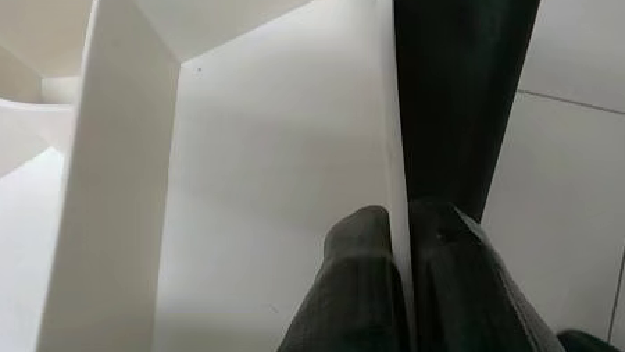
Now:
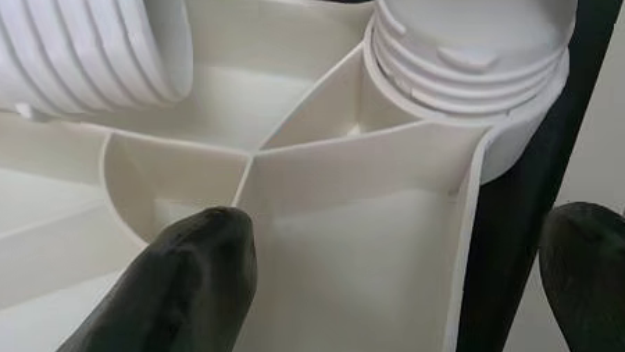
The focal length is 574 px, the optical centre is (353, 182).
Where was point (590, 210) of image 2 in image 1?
on the gripper
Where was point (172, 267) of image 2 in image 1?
on the gripper
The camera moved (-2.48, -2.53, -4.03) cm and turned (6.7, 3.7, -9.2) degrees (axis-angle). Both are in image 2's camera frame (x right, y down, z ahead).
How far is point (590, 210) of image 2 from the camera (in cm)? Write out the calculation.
Same point in image 1: it moves with the camera, so can't triangulate
Depth by eye ≈ 9.2 cm
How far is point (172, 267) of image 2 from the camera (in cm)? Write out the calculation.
Same point in image 1: it moves with the camera, so can't triangulate
Depth by eye ≈ 7.4 cm
